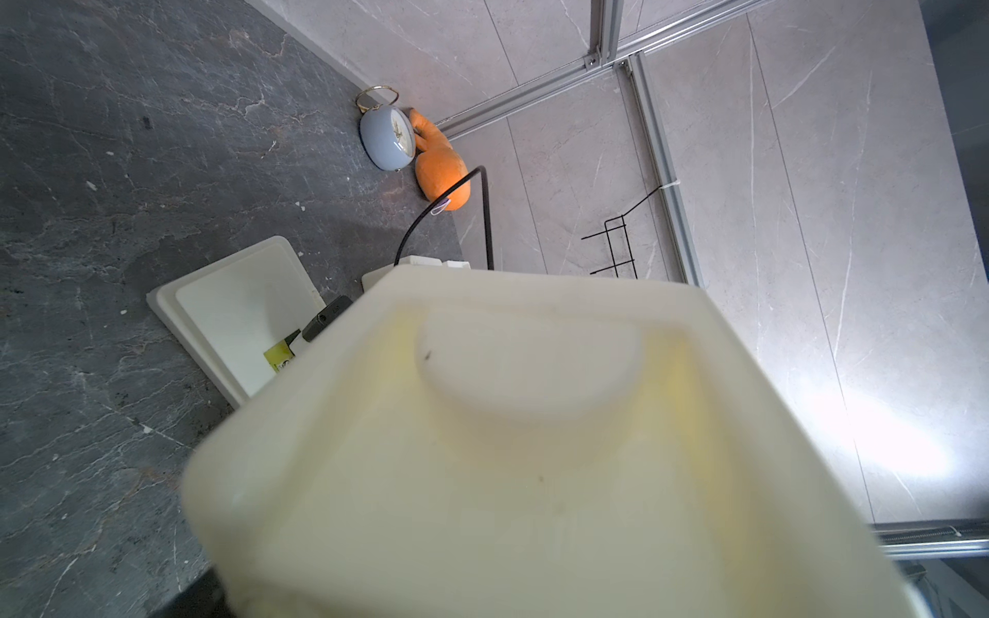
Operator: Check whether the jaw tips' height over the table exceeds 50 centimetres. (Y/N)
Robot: N.
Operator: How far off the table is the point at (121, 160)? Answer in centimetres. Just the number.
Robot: 0.0
